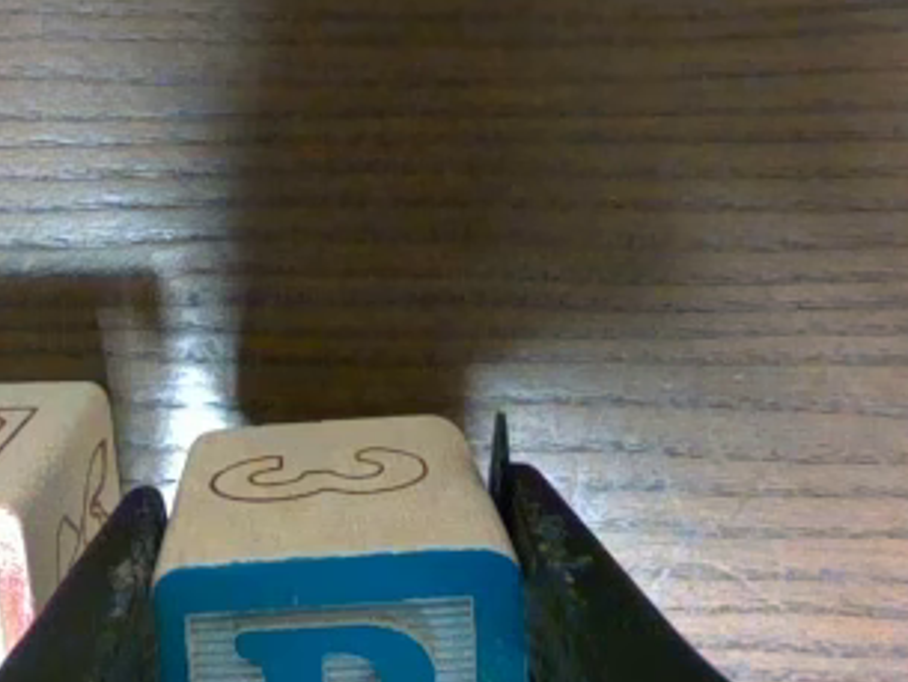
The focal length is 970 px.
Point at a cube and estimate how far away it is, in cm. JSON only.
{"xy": [337, 573], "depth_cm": 7.6}
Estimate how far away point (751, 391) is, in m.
0.11
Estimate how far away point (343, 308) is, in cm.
11.3
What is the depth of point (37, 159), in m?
0.11
